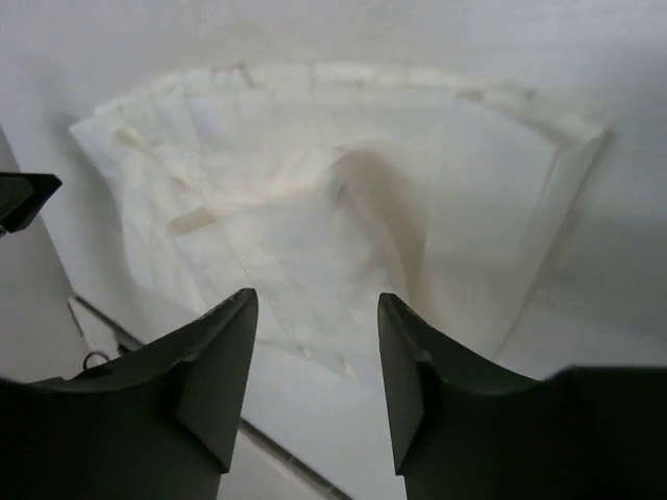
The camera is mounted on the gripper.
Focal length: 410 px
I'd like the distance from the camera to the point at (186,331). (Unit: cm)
approx. 10 cm
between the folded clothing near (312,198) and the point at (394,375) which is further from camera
the folded clothing near (312,198)
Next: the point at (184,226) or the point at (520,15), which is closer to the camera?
the point at (520,15)
